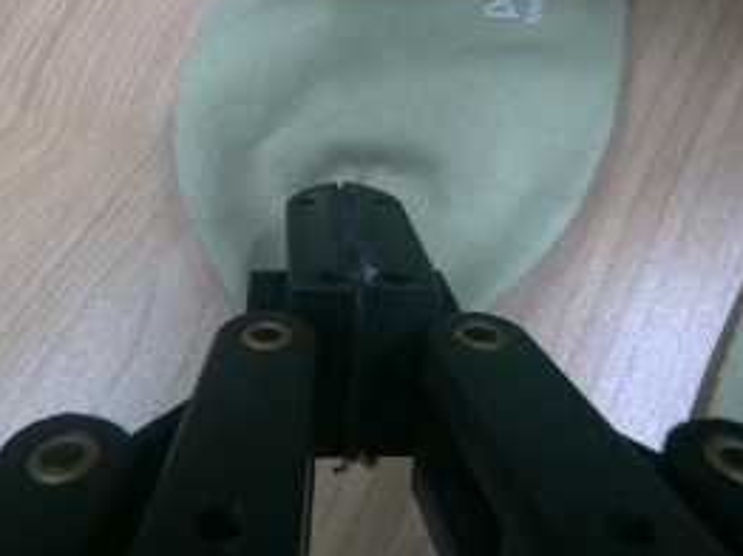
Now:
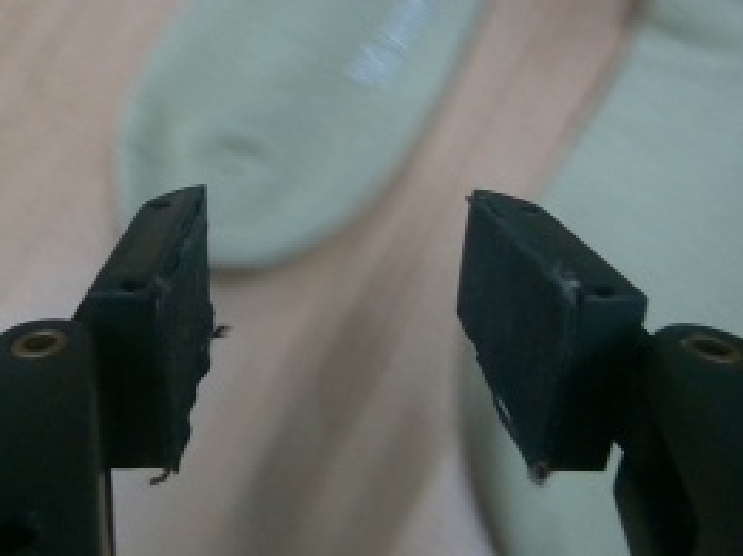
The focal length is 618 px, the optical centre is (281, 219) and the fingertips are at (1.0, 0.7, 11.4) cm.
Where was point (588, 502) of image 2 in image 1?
out of view
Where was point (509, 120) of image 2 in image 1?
[721, 136]
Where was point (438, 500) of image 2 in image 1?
out of view
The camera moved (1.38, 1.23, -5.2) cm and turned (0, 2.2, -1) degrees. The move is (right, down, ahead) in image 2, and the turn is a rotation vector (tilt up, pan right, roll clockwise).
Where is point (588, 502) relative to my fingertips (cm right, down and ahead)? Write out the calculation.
In image 1: out of view, so can't triangulate
Depth by eye ≈ 13.6 cm
Right of the camera = (x − centre x) × depth ÷ focal length = (588 − 281) × 13.6 ÷ 618 = 6.8 cm
Down from the camera = (y − centre y) × depth ÷ focal length = (502 − 219) × 13.6 ÷ 618 = 6.2 cm
Offset = (right, down, depth) − fingertips = (6.8, 6.2, 13.6) − (1.0, 0.7, 11.4) = (5.8, 5.5, 2.2) cm
Between the fingers? no
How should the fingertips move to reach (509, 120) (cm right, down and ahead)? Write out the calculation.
In image 1: (721, 136)
Lens distortion: small
Without the rotation = (721, 136) rotated by (0, -2.2, 1) degrees = (688, 145)
Parallax in x = 688 − 509 = 179 px
Pixels from centre = 688 − 281 = 407 px
Depth = (focal length × move right − pixels from centre × move ahead) ÷ parallax = (618 × 1.38 − 407 × (-5.2)) ÷ 179 = (852.84 − (-2116.4)) ÷ 179 = 2969.24 ÷ 179 = 16.6 cm
Right of the camera = (x − centre x) × depth ÷ focal length = (509 − 281) × 16.6 ÷ 618 = 6.1 cm
Down from the camera = (y − centre y) × depth ÷ focal length = (120 − 219) × 16.6 ÷ 618 = -2.7 cm
Offset = (right, down, depth) − fingertips = (6.1, -2.7, 16.6) − (1.0, 0.7, 11.4) = (5.1, -3.4, 5.2) cm
Between the fingers? no
